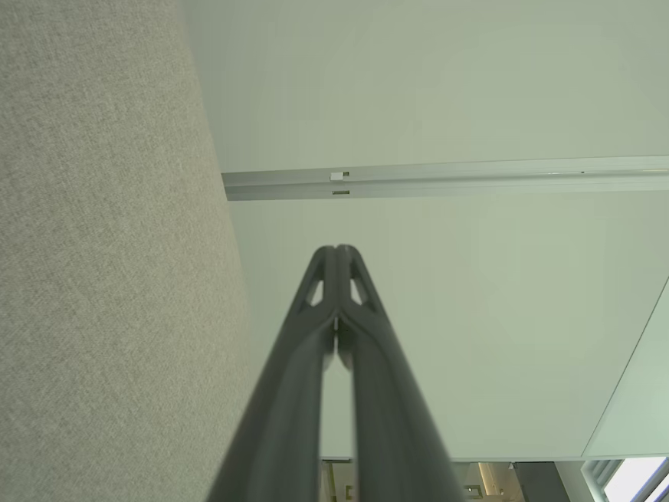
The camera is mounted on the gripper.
Operator: Which is closer: point (256,89), point (372,221)?
[1] point (372,221)
[2] point (256,89)
Robot: 2
Operator: What distance separates point (453,439) from the camera?
[1] 0.541 meters
[2] 1.116 meters
Robot: 2
Operator: I'd like to know the distance between point (356,179) and point (453,439).
[1] 0.466 meters
[2] 0.853 meters
Robot: 2
